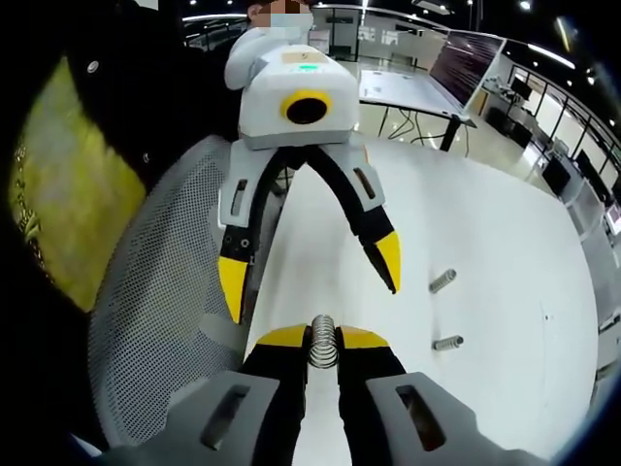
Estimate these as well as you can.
between the spring located at (x=322, y=342) and the point at (x=321, y=411) which is further from camera
Reply in plain English. That would be the point at (x=321, y=411).
What's the z-distance of the point at (x=236, y=348) from the camera? A rough figure will do. Reply in plain English. The point at (x=236, y=348) sits about 10 in away.
Based on this photo, what's the distance between the point at (x=234, y=80) and the spring located at (x=322, y=342)? A rough figure will do. Reply in plain English. About 6 in apart.
